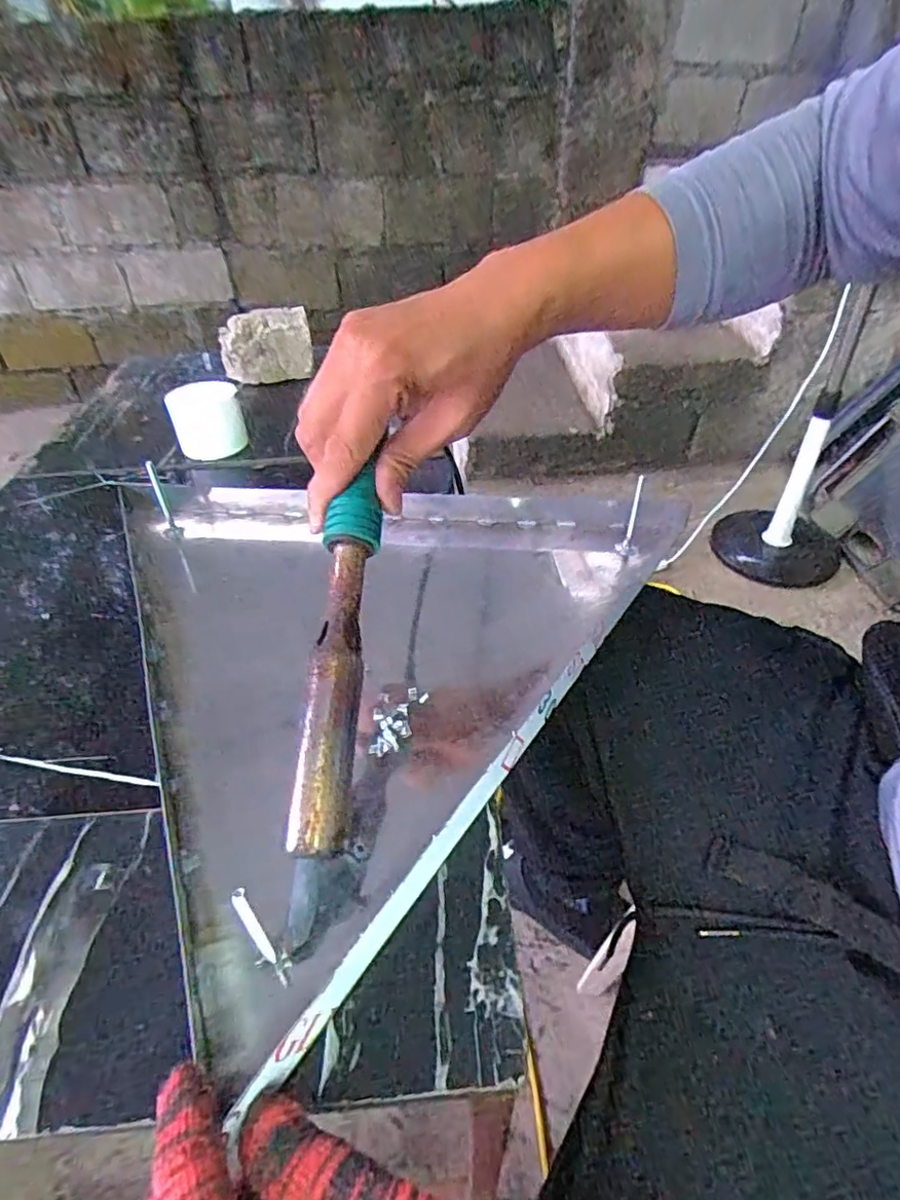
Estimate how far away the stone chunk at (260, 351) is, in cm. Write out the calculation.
Opposite edges: (218, 344), (312, 344)
Real span ≈ 11.2 cm
Apparent span = 312 − 218 = 94 px
Focal length ≈ 620 px
Distance = focal length × real span / apparent span = 620 × 11.2 / 94 = 73.9 cm
